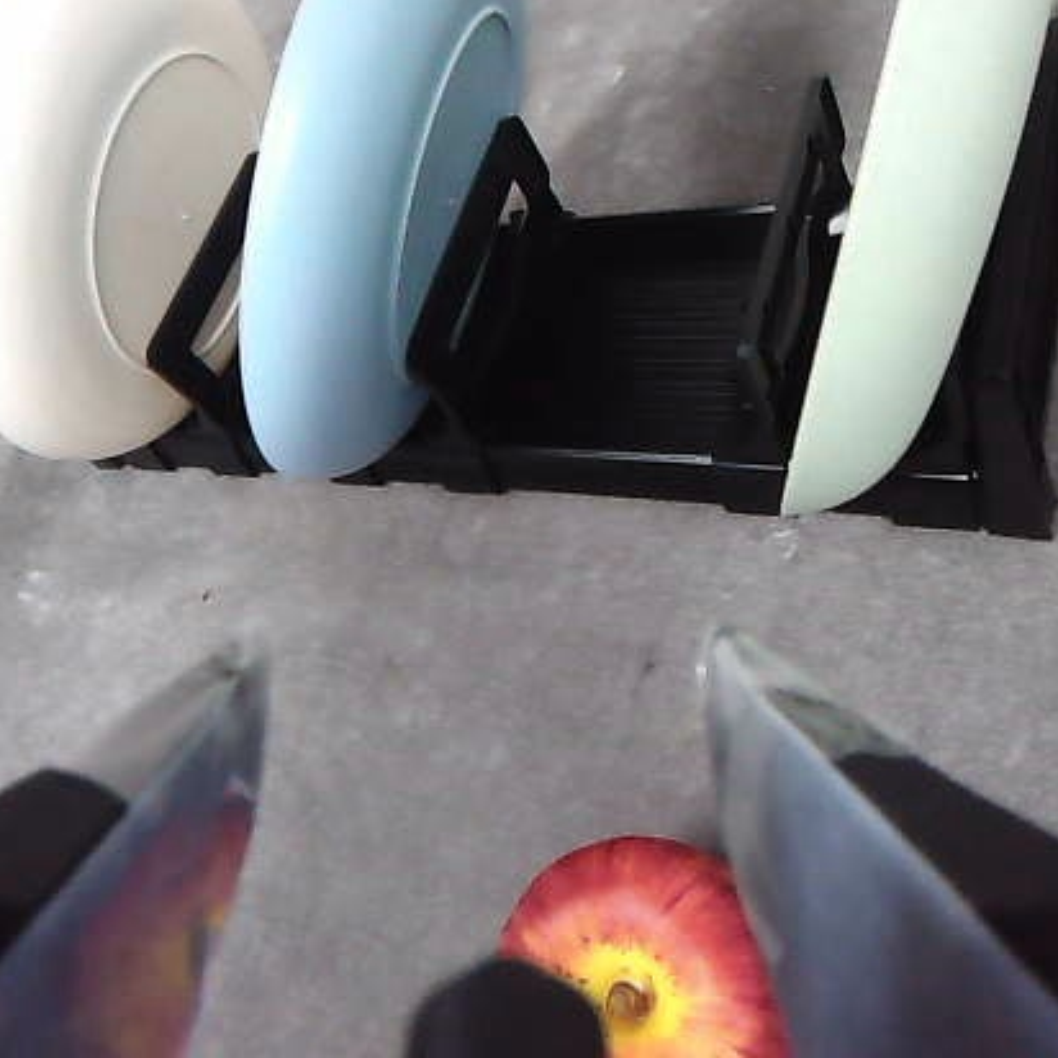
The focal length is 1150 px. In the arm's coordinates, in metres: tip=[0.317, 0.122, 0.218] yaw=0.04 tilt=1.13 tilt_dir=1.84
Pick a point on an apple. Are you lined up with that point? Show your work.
Apple: at (648, 984)
Going straight down, the gripper lands: below the image
Offset right in the image ≈ -0.029 m
Offset up in the image ≈ 0.006 m
Image right, in the arm's axes = (cos(yaw), sin(yaw)) = (cos(0.04), sin(0.04)) = (0.999, 0.040)
Image up, in the arm's axes = (-sin(yaw), cos(yaw)) = (-0.040, 0.999)
Move = offset right * image right + offset up * image up = -0.029 * (0.999, 0.040) + 0.006 * (-0.040, 0.999) = (-0.029, 0.005) m
Goal = tip + move = (0.317, 0.122) + (-0.029, 0.005) = (0.288, 0.127) m
Distance to move = sqrt((-0.029)^2 + 0.005^2) = 0.029 m
Lined up (within 0.02 m)? 0.029 >= 0.02, so no
